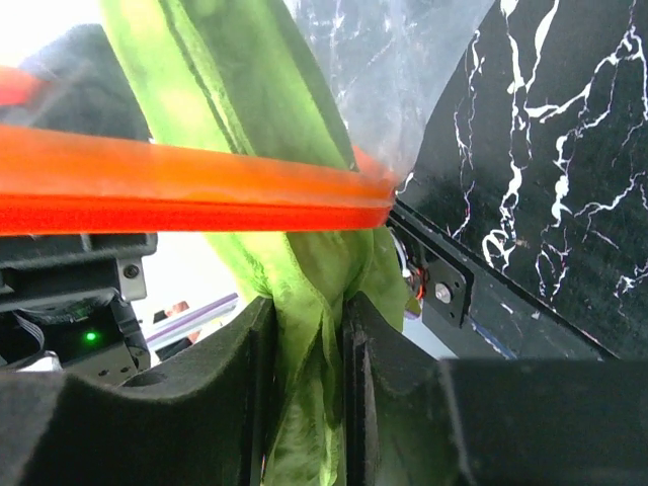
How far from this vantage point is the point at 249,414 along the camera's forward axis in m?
0.10

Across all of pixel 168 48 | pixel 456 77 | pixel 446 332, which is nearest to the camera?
pixel 168 48

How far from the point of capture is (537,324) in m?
0.32

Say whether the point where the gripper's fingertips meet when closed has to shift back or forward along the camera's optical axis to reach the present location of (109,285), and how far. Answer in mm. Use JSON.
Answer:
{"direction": "forward", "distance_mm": 26}

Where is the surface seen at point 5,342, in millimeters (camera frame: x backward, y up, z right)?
(-240, -54, -173)

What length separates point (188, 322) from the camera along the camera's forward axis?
726 millimetres

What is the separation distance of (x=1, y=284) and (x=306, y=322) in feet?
0.36

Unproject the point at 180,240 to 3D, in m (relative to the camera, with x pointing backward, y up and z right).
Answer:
(-0.714, 0.004, -0.231)

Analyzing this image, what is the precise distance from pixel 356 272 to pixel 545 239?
19.3 cm

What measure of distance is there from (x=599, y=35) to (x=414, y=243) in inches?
9.34

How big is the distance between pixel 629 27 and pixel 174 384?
0.23m

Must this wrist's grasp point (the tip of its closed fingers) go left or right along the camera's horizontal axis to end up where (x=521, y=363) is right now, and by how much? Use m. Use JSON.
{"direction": "right", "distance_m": 0.021}

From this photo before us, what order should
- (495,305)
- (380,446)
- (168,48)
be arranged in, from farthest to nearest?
(495,305) > (168,48) > (380,446)

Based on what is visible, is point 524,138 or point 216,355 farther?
point 524,138

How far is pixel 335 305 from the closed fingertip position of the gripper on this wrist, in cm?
2.4

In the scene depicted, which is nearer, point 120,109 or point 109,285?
point 120,109

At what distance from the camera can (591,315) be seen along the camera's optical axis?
0.27m

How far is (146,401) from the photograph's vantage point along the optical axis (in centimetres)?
4.4

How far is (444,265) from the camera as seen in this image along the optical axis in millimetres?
385

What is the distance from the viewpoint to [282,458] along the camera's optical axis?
4.76 inches

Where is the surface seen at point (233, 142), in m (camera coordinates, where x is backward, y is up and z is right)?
(-0.109, 0.025, -0.022)

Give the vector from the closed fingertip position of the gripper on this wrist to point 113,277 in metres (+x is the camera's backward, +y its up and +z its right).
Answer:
(-0.028, 0.005, -0.079)

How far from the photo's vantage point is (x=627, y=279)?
0.24m

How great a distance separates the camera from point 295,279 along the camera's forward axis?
12.0 cm

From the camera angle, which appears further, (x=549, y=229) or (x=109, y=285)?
(x=549, y=229)

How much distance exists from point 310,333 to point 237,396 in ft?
0.12

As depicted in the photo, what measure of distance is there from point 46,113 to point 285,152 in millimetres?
63
